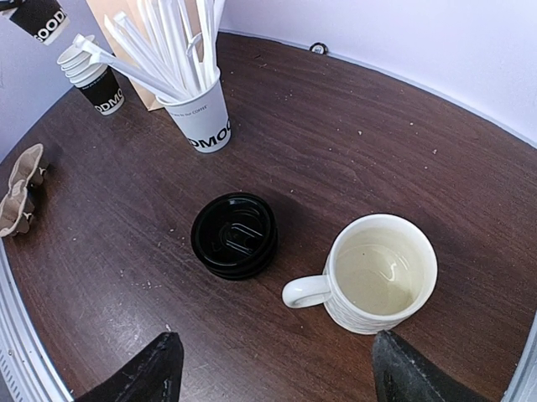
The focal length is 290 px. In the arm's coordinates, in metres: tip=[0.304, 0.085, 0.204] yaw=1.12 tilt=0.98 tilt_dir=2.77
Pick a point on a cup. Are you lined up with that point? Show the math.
Cup: pixel (377, 280)
Spot straight below the gripper: (301, 356)
Error right in the picture ~ 0.085 m
Error up in the picture ~ 0.072 m
Picture right, in the arm's axes = (cos(yaw), sin(yaw)) = (cos(1.12), sin(1.12)) = (0.436, 0.900)
Picture up, in the arm's axes = (-sin(yaw), cos(yaw)) = (-0.900, 0.436)
Move = error right * picture right + error up * picture up = 0.085 * (0.436, 0.900) + 0.072 * (-0.900, 0.436) = (-0.028, 0.108) m
New position = tip + move = (0.304, 0.085) + (-0.028, 0.108) = (0.276, 0.193) m
Distance to move = sqrt((-0.028)**2 + 0.108**2) = 0.112 m
Lined up (within 0.02 m)? 0.112 >= 0.02, so no
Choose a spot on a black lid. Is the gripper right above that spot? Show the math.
Black lid: pixel (233, 238)
Spot straight below the gripper: (301, 356)
Error right in the picture ~ -0.062 m
Error up in the picture ~ 0.119 m
Picture right, in the arm's axes = (cos(yaw), sin(yaw)) = (cos(1.12), sin(1.12)) = (0.436, 0.900)
Picture up, in the arm's axes = (-sin(yaw), cos(yaw)) = (-0.900, 0.436)
Move = error right * picture right + error up * picture up = -0.062 * (0.436, 0.900) + 0.119 * (-0.900, 0.436) = (-0.134, -0.004) m
New position = tip + move = (0.304, 0.085) + (-0.134, -0.004) = (0.170, 0.081) m
Distance to move = sqrt((-0.134)**2 + (-0.004)**2) = 0.134 m
Lined up (within 0.02 m)? 0.134 >= 0.02, so no
